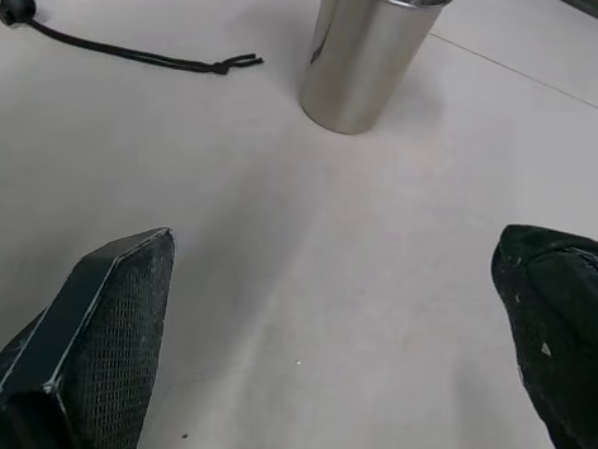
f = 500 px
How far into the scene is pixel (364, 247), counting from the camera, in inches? 9 in.
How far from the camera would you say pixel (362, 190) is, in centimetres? 25 cm.
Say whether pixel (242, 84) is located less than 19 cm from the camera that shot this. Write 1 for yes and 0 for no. 0
